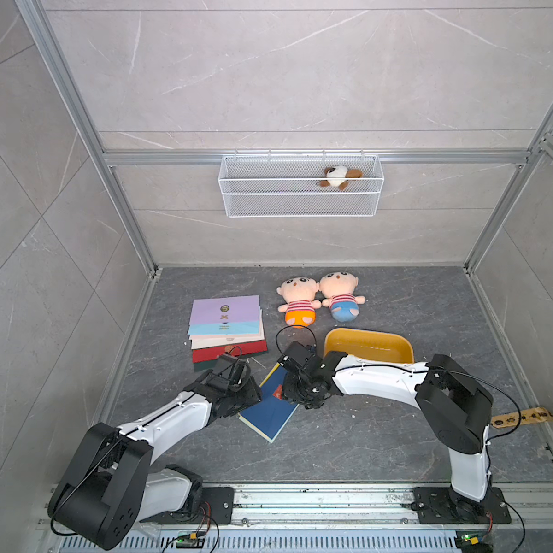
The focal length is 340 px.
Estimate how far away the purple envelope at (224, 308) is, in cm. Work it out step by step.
Real size ≈ 22.5 cm
Edge pixels: (189, 311), (258, 306)
Size in pixels = √((258 − 189)² + (311 − 306)²) = 69 px
Depth = focal length × real size / size in pixels = 340 × 22.5 / 69 = 110.9 cm
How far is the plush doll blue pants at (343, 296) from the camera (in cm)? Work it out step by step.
Real size ≈ 16.6 cm
Edge pixels: (343, 270), (343, 321)
Size in pixels = 321 − 270 = 51 px
Depth = focal length × real size / size in pixels = 340 × 16.6 / 51 = 110.7 cm
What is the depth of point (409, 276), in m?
1.20
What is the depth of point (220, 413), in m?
0.67
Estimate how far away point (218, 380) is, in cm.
70.5
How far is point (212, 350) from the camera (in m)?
1.00
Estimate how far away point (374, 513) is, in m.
0.74
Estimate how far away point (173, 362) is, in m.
0.99
